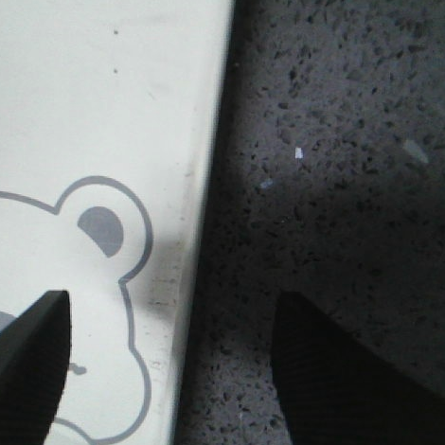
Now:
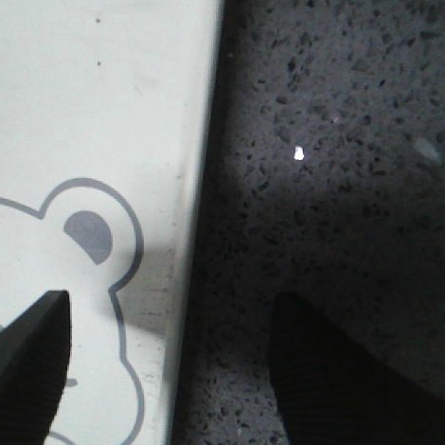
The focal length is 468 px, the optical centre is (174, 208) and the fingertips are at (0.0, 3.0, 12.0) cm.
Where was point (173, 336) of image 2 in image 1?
[179, 324]
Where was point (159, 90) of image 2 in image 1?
[171, 96]
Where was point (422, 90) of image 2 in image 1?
[410, 97]
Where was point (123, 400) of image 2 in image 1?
[130, 386]
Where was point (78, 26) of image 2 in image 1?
[97, 37]
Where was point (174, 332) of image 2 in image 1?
[181, 321]
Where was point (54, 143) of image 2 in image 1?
[70, 144]
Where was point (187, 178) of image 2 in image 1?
[196, 176]
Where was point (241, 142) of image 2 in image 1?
[246, 143]
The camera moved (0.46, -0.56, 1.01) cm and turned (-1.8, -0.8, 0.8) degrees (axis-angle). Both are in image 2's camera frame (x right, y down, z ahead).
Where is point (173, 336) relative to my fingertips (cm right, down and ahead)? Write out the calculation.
Match in image 1: (179, 324)
Lens distortion: small
Without the rotation = (179, 324) rotated by (1.8, 0.8, -0.8) degrees = (187, 308)
Parallax in y = 308 − 336 = -28 px
Pixels from centre = 308 − 208 = 100 px
Depth = (focal length × move down − pixels from centre × move ahead) / parallax = (468 × (-0.56) − 100 × 1.01) / (-28) = (-262.08 − 101) / (-28) = -363.08 / (-28) = 13.0 cm
Right of the camera = (x − centre x) × depth / focal length = (173 − 174) × 13.0 / 468 = 0.0 cm
Down from the camera = (y − centre y) × depth / focal length = (336 − 208) × 13.0 / 468 = 3.6 cm
Offset = (right, down, depth) − fingertips = (0.0, 3.6, 13.0) − (0.0, 3.0, 12.0) = (0.0, 0.6, 1.0) cm
Would closing now pinch that exact spot? maybe
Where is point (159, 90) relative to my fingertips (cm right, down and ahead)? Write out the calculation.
Match in image 1: (171, 96)
Lens distortion: small
Without the rotation = (171, 96) rotated by (1.8, 0.8, -0.8) degrees = (176, 80)
Parallax in x = 176 − 159 = 17 px
Pixels from centre = 176 − 174 = 2 px
Depth = (focal length × move right − pixels from centre × move ahead) / parallax = (468 × 0.46 − 2 × 1.01) / 17 = (215.28 − 2.02) / 17 = 213.26 / 17 = 12.5 cm
Right of the camera = (x − centre x) × depth / focal length = (159 − 174) × 12.5 / 468 = -0.4 cm
Down from the camera = (y − centre y) × depth / focal length = (90 − 208) × 12.5 / 468 = -3.2 cm
Offset = (right, down, depth) − fingertips = (-0.4, -3.2, 12.5) − (0.0, 3.0, 12.0) = (-0.4, -6.2, 0.5) cm
Would closing now pinch that exact spot? no
